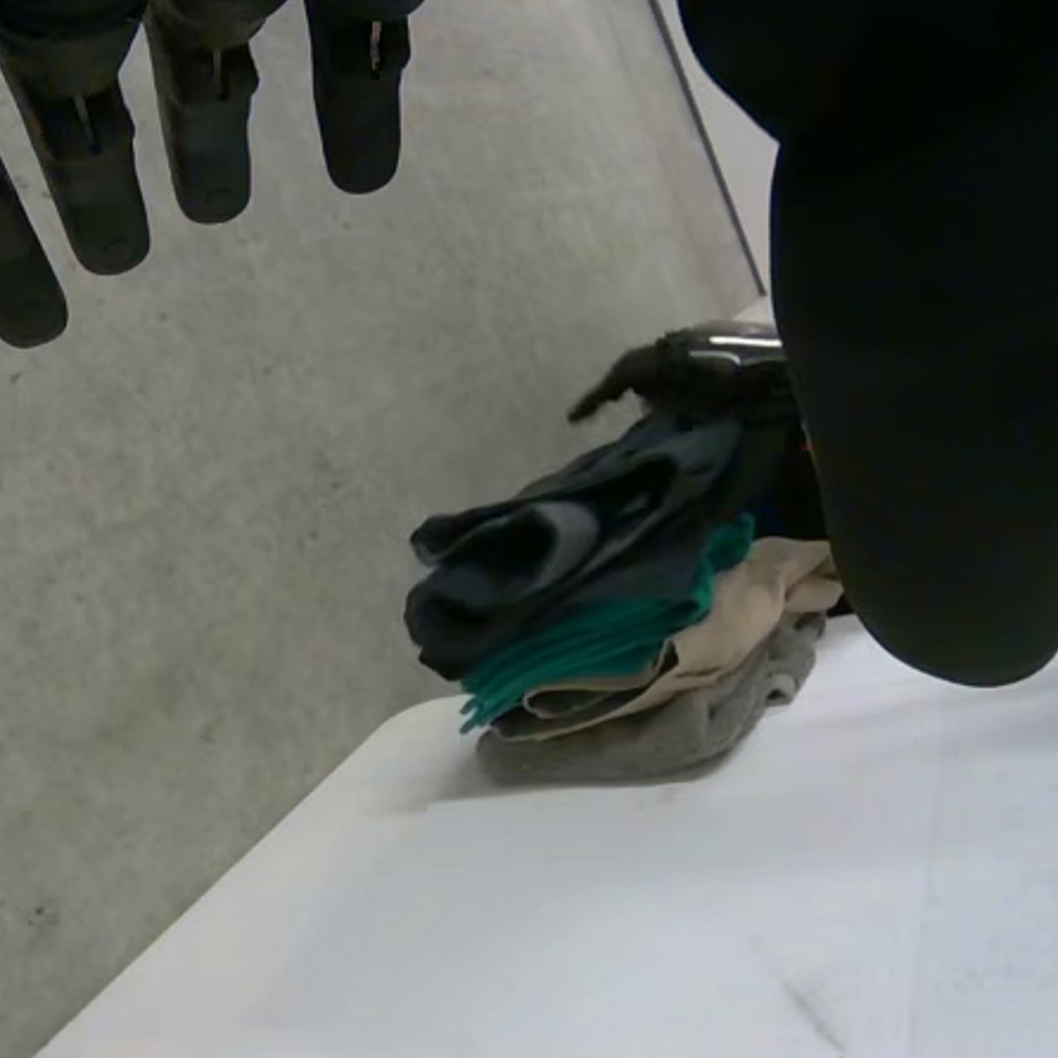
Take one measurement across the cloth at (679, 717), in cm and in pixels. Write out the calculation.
Actual size: about 23.0 cm
Endpoints: (506, 782), (811, 669)
Size in the image = sqrt((811 - 506)^2 + (782 - 669)^2) = 325 px
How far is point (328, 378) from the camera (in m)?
1.056
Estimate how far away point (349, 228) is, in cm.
115.6
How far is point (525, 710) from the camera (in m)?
0.664
